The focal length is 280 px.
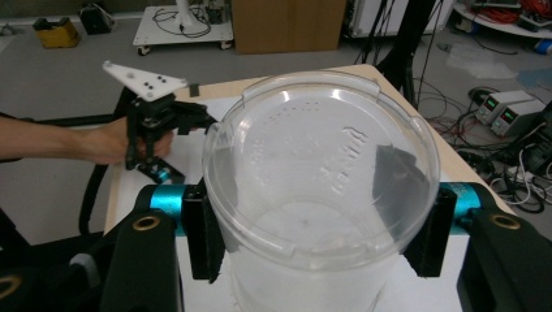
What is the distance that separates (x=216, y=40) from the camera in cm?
192.7

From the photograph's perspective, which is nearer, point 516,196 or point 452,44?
point 516,196

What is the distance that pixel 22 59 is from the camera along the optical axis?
185.1 cm

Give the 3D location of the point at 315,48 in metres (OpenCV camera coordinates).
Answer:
(0.283, -0.757, 1.997)

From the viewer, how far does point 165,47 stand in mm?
1981

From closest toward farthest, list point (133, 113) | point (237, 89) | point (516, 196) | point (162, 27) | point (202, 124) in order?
point (133, 113) → point (202, 124) → point (237, 89) → point (516, 196) → point (162, 27)

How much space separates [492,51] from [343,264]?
2684 millimetres

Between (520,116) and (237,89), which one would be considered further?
(520,116)

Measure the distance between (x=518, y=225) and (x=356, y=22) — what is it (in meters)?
2.103

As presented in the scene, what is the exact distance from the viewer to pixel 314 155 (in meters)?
0.085

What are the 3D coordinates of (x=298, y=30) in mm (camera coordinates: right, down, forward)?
(154, -838, 1887)

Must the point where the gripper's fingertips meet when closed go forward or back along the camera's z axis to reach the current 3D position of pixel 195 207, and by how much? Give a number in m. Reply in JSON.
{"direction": "back", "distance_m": 0.032}

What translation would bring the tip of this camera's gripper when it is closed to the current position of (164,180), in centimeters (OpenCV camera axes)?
(-14.3, 2.3, 22.9)

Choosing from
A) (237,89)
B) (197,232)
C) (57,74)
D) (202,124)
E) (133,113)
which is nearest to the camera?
(197,232)

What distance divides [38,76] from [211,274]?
2238 mm

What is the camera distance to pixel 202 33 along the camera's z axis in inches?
78.51

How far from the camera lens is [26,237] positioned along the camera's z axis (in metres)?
1.041

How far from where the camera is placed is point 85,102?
155.0 centimetres

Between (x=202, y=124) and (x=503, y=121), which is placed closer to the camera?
(x=202, y=124)

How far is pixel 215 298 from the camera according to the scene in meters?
0.323

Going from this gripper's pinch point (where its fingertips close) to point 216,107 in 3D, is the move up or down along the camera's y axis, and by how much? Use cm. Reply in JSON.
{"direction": "up", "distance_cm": 10.3}

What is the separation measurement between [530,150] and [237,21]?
170.1cm

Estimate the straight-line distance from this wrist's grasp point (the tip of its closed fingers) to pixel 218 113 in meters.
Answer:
0.462

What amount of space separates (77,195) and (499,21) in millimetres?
2916

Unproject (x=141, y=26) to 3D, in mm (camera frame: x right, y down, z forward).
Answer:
(-966, -928, 2019)

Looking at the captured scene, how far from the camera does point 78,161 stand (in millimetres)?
1281

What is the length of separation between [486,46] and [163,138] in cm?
258.7
